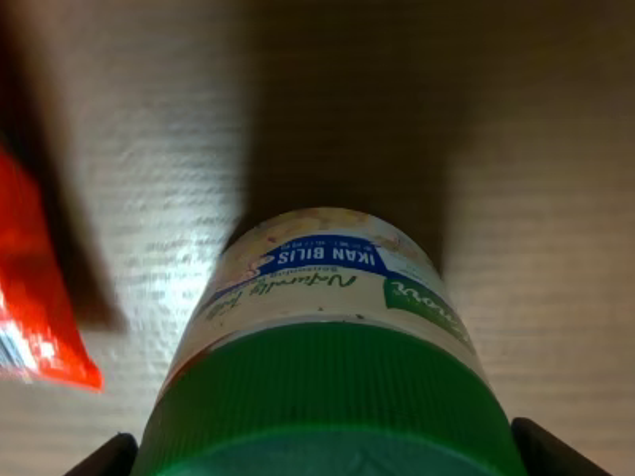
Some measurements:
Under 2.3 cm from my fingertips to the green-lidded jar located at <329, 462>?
no
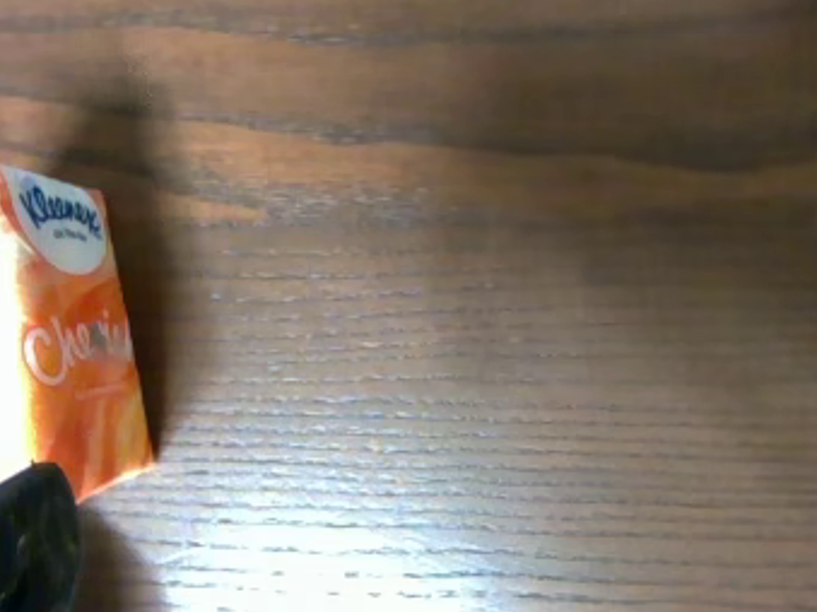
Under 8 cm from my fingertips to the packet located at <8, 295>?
no
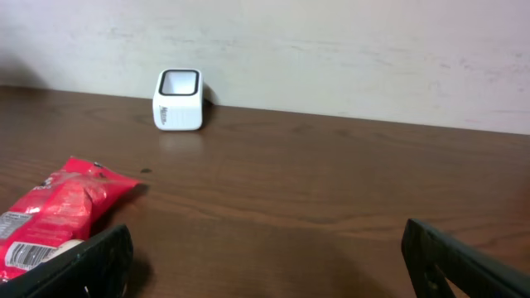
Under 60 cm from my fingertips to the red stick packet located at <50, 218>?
yes
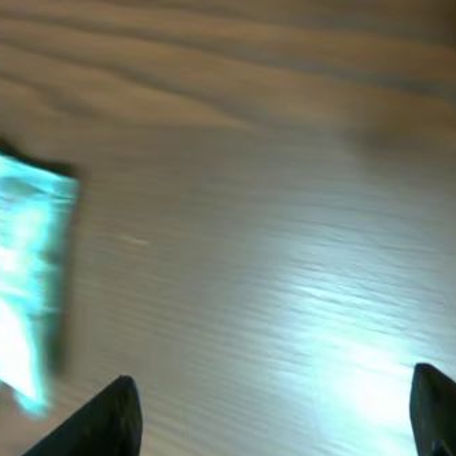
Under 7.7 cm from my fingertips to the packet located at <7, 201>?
no
